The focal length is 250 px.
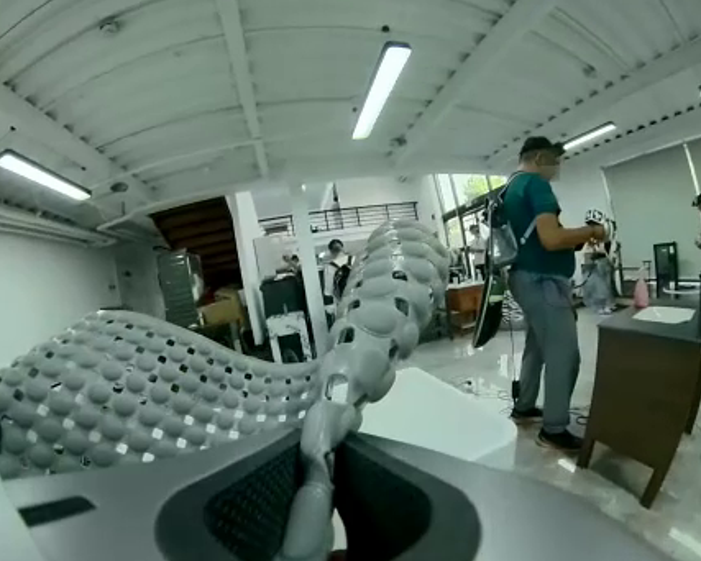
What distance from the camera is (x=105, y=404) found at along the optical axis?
0.156 m

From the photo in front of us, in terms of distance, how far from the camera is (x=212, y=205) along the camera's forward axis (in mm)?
3754

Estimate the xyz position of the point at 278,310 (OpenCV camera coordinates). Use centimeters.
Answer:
(-105.1, 43.5, 350.3)

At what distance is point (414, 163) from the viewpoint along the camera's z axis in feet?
11.823

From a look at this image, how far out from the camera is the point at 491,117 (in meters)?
2.713

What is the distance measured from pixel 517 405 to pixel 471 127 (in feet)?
10.686

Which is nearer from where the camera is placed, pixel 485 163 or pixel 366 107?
pixel 366 107

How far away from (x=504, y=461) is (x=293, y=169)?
11.918ft

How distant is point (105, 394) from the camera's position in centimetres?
16.2

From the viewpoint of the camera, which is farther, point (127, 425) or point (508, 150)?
point (508, 150)

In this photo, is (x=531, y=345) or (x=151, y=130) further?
(x=151, y=130)

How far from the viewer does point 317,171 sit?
11.020ft

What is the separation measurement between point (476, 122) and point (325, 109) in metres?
1.924

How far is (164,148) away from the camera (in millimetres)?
2187

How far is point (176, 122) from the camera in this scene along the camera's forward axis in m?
1.884

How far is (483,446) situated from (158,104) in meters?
3.039

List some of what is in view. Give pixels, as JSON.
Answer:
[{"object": "mat", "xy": [348, 356]}]

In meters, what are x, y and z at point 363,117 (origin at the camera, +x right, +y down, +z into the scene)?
(0.148, -1.492, 2.111)
